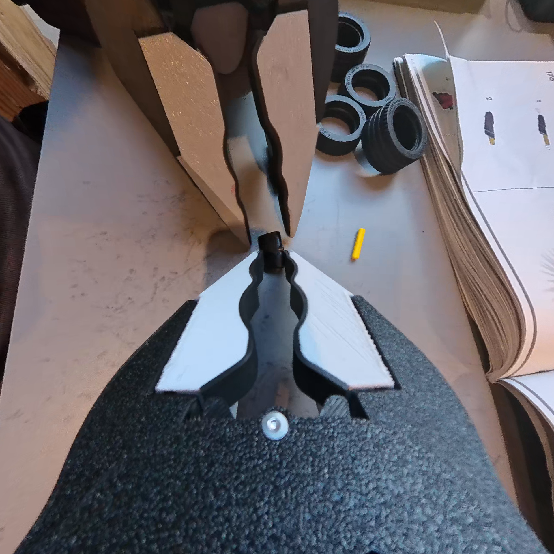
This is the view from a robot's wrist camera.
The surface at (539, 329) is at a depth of 131mm.
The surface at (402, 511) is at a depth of 40mm.
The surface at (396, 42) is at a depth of 213mm.
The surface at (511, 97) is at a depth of 199mm.
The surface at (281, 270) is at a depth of 156mm.
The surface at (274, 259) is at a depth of 150mm.
